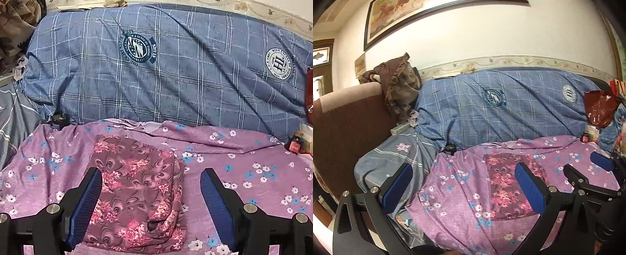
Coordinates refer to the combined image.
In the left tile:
the brown ruffled cloth @ (6, 16) distance from lens: 50.7cm
measured depth of the blue plaid quilt @ (177, 69): 62.9cm
sensor-to-spot at (95, 32) distance: 62.5cm
the purple flowered sheet @ (254, 181) depth value: 45.3cm
